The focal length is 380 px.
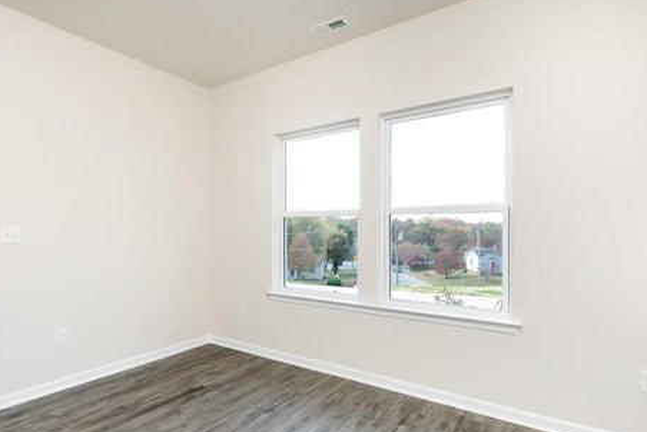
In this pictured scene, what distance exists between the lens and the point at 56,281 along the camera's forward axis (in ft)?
9.09

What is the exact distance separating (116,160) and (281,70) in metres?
1.74

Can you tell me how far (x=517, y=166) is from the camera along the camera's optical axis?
8.64 feet

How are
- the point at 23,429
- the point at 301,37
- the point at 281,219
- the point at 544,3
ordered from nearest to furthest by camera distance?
the point at 23,429
the point at 544,3
the point at 301,37
the point at 281,219

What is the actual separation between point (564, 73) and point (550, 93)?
13 cm

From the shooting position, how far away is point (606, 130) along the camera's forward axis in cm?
241

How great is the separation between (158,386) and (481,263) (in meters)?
2.64

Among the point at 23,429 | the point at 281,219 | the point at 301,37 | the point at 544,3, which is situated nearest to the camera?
the point at 23,429

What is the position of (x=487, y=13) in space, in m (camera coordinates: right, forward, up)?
(1.08, 2.75, 1.36)

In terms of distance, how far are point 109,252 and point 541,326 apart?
331cm

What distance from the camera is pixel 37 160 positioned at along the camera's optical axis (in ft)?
8.81

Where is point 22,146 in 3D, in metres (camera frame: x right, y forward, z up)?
(-2.22, 2.60, 0.51)

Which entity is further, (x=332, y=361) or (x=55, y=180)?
(x=332, y=361)

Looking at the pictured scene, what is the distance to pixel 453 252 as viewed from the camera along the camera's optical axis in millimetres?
2911

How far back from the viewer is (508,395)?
2.58m

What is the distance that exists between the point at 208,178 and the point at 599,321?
3553 mm

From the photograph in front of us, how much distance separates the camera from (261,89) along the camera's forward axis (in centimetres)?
381

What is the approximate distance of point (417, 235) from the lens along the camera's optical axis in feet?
10.1

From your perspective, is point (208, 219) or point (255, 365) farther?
point (208, 219)

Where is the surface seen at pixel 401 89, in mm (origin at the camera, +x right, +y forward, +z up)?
(577, 3052, 970)

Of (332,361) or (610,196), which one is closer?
(610,196)

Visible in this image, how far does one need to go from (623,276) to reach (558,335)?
1.57ft

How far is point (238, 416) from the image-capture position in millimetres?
2467
